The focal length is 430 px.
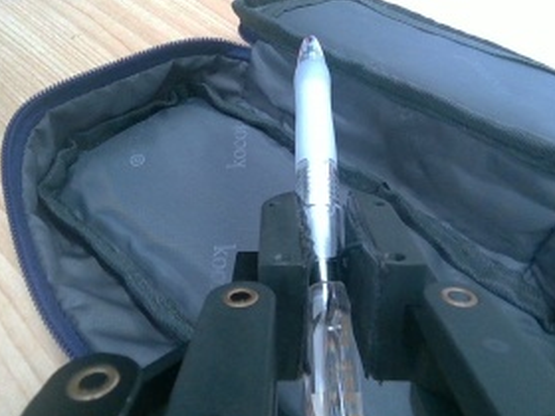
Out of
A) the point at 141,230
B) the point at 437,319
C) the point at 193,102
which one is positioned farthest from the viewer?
the point at 193,102

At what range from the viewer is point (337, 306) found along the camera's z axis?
87 mm

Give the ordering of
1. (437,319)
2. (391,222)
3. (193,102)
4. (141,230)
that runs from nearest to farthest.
(437,319)
(391,222)
(141,230)
(193,102)

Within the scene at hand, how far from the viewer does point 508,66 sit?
0.201 metres

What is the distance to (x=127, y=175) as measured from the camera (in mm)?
188

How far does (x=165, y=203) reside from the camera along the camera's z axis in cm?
18.1

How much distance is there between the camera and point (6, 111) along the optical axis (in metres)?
0.235

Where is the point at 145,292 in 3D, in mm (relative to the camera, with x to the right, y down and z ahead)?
(-46, 29, 151)

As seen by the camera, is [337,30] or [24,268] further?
[337,30]

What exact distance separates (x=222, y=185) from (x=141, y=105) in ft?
0.195

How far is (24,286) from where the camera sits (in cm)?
17.4

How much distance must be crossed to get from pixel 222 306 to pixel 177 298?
9.1 centimetres

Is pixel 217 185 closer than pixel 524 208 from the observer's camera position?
No

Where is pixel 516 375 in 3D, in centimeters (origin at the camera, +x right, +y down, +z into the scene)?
(3.0, 2.1, 5.3)

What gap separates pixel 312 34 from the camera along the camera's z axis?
0.197 metres

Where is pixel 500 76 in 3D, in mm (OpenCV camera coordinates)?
(99, -59, 188)

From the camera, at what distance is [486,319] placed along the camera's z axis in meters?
0.064

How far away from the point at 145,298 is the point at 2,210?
0.318ft

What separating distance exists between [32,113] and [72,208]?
3.9 centimetres

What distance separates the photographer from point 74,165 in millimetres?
190

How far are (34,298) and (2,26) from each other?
24.1cm

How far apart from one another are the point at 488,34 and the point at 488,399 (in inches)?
10.27

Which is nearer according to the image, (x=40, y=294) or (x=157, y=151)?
(x=40, y=294)
